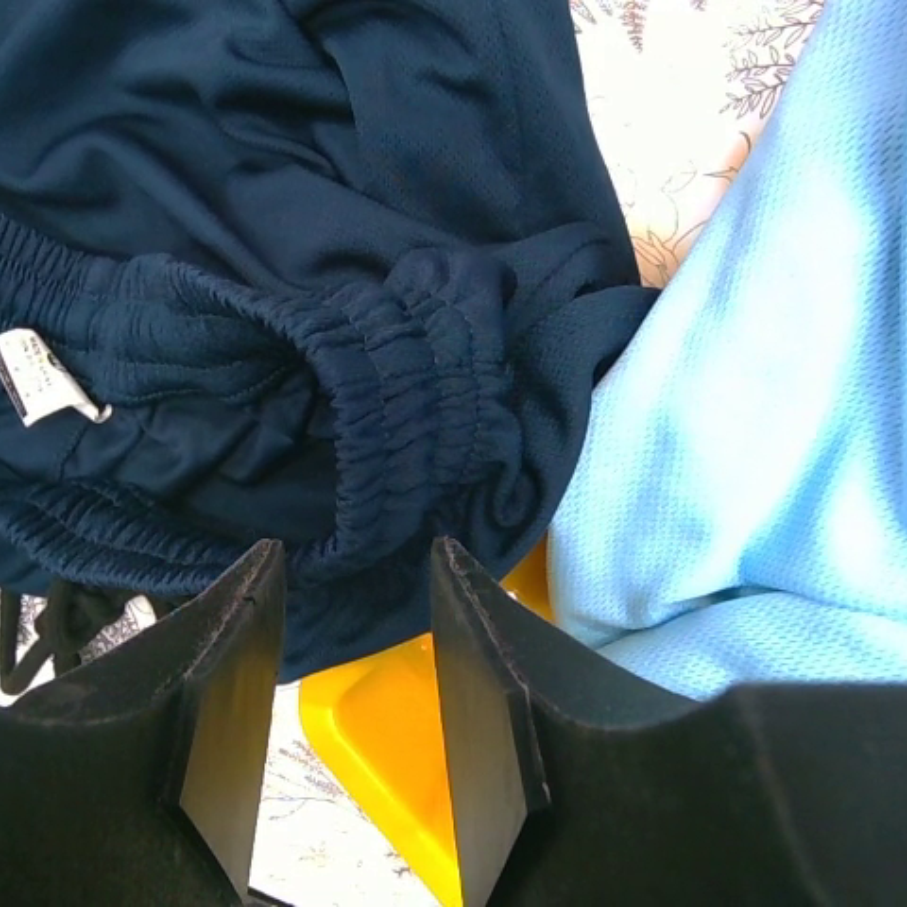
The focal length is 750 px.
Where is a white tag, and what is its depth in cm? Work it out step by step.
Pixel: (42, 388)
Edge pixels: (17, 411), (61, 366)
Size in the image = √((61 − 17)² + (411 − 366)²) = 63 px
True size ≈ 2.0 cm
Depth = focal length × true size ÷ size in the image = 750 × 2.0 ÷ 63 = 23.8 cm
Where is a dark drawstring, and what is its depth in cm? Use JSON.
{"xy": [80, 613], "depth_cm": 26.2}
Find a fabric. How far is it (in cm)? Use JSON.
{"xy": [760, 524], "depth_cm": 16.3}
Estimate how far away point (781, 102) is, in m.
0.155
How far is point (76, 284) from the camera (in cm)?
24.9
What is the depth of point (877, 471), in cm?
14.6
